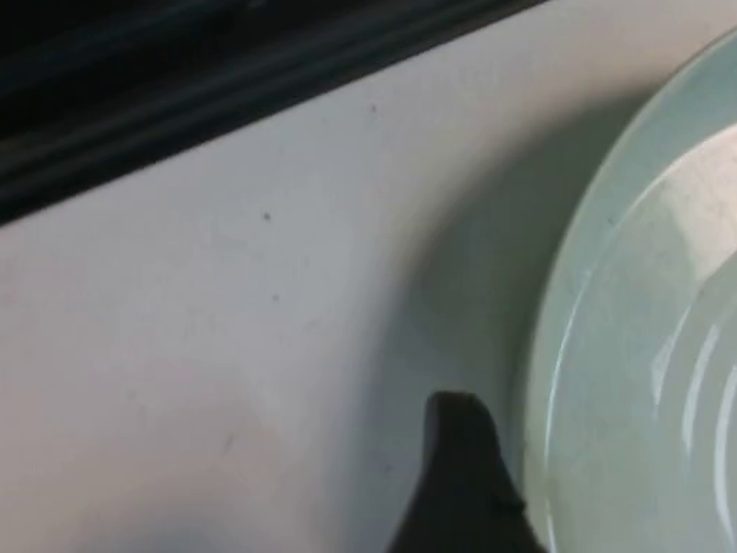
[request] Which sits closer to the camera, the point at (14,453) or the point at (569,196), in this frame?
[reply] the point at (14,453)
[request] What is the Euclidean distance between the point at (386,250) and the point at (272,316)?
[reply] 1.0 in
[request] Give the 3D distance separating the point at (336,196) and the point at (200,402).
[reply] 1.7 in
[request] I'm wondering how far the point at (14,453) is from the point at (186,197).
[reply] 1.9 in
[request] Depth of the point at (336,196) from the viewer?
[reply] 6.1 in
